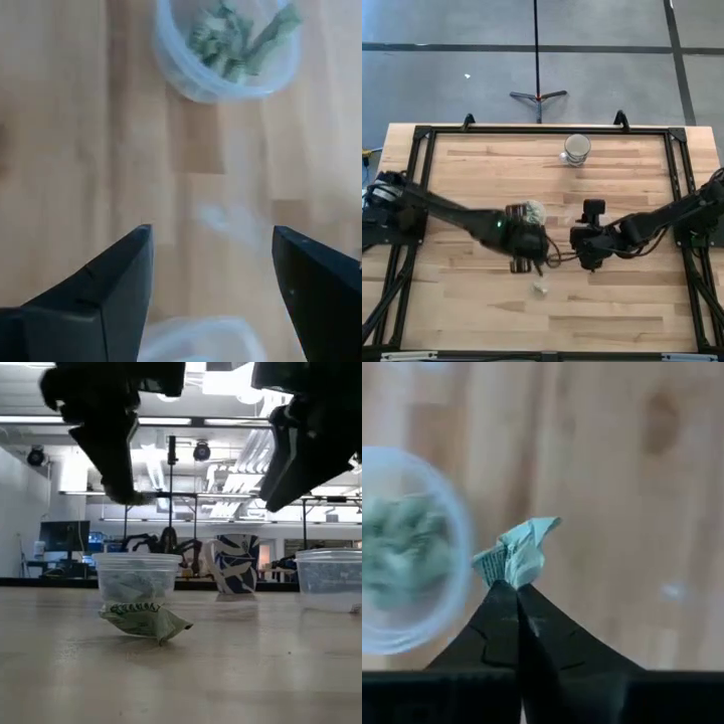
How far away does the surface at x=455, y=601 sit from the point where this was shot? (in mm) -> Looks like 217 mm.
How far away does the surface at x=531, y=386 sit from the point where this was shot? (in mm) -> Looks like 208 mm.
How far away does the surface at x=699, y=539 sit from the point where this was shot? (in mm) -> Looks like 201 mm.
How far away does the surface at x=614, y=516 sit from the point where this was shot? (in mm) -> Looks like 205 mm.
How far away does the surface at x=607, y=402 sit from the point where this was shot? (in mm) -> Looks like 204 mm.
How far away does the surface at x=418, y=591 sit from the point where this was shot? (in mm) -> Looks like 214 mm.
